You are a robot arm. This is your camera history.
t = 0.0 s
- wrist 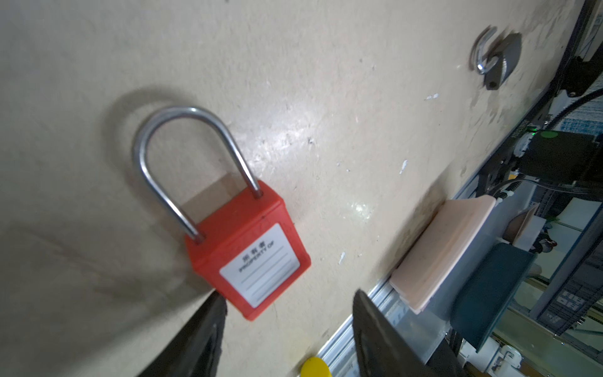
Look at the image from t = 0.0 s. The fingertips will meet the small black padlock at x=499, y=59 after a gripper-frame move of 17.6 centimetres to the right, 9.4 centimetres up and 13.4 centimetres forward.
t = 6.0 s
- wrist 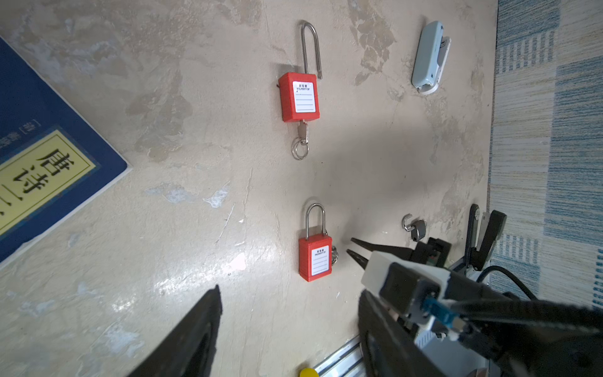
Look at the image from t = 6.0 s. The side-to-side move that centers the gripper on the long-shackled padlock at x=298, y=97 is 1.3 centimetres to the right.
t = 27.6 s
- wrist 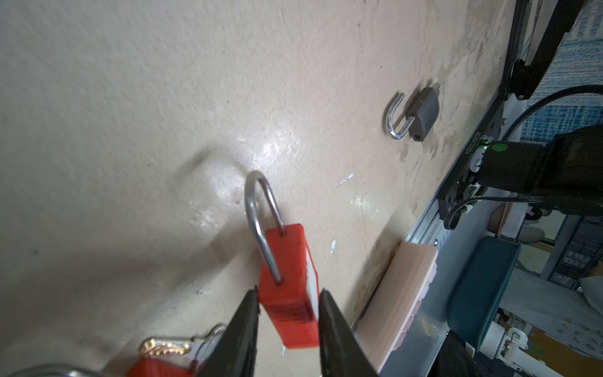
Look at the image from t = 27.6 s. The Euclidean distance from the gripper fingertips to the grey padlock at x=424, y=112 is 17.2 centimetres.
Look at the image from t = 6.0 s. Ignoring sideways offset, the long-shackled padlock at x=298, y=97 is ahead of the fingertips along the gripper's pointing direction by 17.9 centimetres.
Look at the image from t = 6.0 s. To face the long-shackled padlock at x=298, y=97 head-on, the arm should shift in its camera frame up.
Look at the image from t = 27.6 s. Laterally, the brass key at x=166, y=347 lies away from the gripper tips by 5.7 centimetres to the left.
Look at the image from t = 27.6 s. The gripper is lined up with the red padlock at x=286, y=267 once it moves 0.0 centimetres to the left and 1.3 centimetres up.
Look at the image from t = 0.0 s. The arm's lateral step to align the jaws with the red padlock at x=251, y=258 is 1.4 centimetres to the left.
